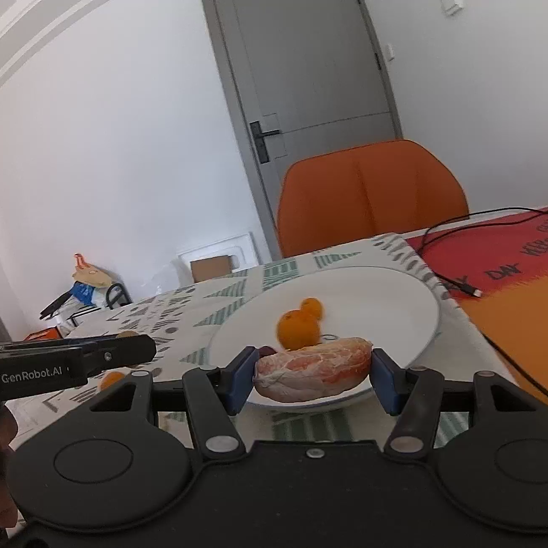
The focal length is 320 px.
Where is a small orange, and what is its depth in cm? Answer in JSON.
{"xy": [298, 330], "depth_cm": 27.3}
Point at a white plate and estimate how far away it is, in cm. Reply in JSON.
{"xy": [387, 307], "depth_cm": 29.7}
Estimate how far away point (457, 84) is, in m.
0.873
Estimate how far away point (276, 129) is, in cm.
152.5
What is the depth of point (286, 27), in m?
1.303
